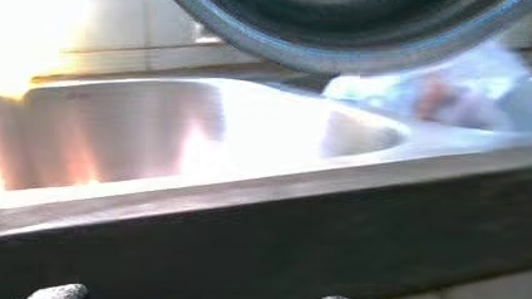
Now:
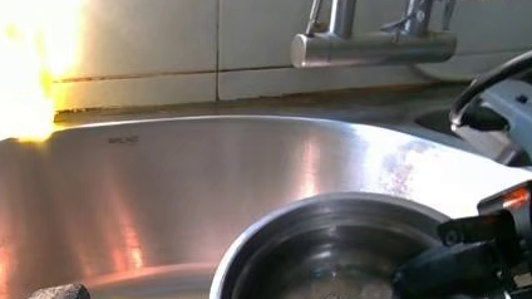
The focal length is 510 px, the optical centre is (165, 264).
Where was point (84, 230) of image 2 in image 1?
[50, 161]
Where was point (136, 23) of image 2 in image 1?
[86, 12]
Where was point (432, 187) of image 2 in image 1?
[275, 121]
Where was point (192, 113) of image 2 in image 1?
[127, 78]
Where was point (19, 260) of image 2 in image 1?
[3, 179]
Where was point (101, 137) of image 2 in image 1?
[61, 93]
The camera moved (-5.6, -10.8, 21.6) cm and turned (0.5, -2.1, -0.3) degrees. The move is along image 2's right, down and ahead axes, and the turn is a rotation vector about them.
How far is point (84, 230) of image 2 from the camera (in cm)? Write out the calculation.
Match in image 1: (50, 161)
Lens distortion: small
Without the rotation = (50, 161) rotated by (-0.5, 2.1, 0.3) degrees = (70, 166)
Shift in y = 166 - 230 = -64 px
Pixels from centre = 166 - 264 = -98 px
Depth = (focal length * move down - pixels from centre * move ahead) / shift = (510 * (-10.8) - (-98) * 21.6) / (-64) = (-5508 - (-2116.8)) / (-64) = -3391.2 / (-64) = 53.0 cm
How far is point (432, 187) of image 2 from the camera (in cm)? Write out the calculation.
Match in image 1: (275, 121)
Lens distortion: small
Without the rotation = (275, 121) rotated by (-0.5, 2.1, 0.3) degrees = (295, 125)
Shift in x = 295 - 432 = -137 px
Pixels from centre = 295 - 165 = 130 px
Depth = (focal length * move right - pixels from centre * move ahead) / shift = (510 * (-5.6) - 130 * 21.6) / (-137) = (-2856 - 2808) / (-137) = -5664 / (-137) = 41.3 cm
